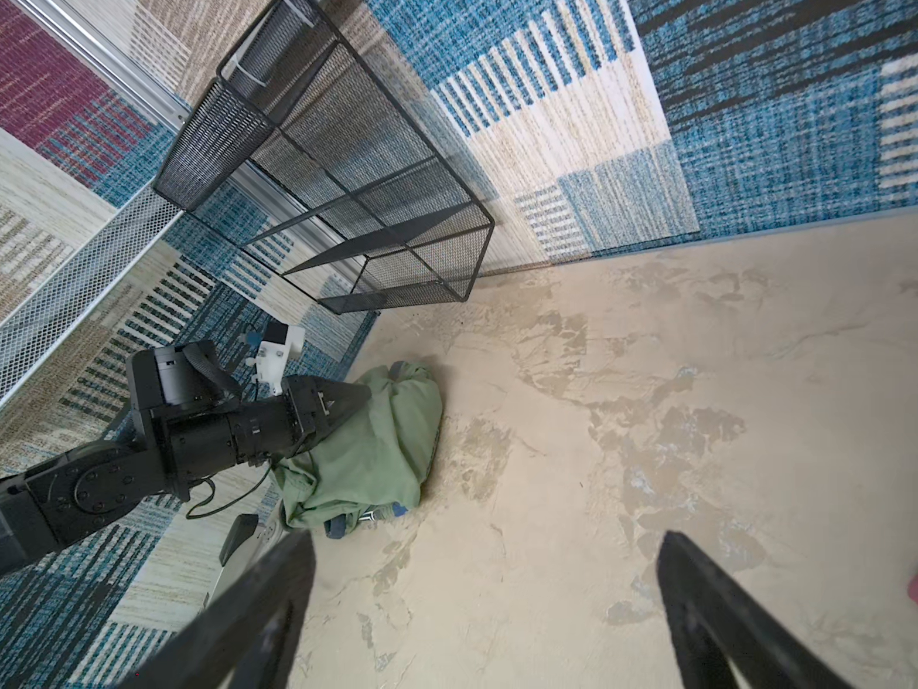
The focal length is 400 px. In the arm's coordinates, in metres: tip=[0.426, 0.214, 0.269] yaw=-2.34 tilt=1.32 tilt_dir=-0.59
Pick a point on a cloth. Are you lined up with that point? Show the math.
Cloth: pixel (364, 470)
Going straight down, the gripper lands at: (723, 679)
Offset right in the picture ≈ -0.303 m
Offset up in the picture ≈ 0.197 m
Picture right, in the arm's axes = (cos(yaw), sin(yaw)) = (cos(-2.34), sin(-2.34)) = (-0.696, -0.718)
Picture up, in the arm's axes = (-sin(yaw), cos(yaw)) = (0.718, -0.696)
Move = offset right * picture right + offset up * picture up = -0.303 * (-0.696, -0.718) + 0.197 * (0.718, -0.696) = (0.352, 0.080) m
Goal = tip + move = (0.426, 0.214) + (0.352, 0.080) = (0.778, 0.294) m
Length of the move = sqrt(0.352^2 + 0.080^2) = 0.361 m
Lined up (within 0.02 m)? 0.361 >= 0.02, so no
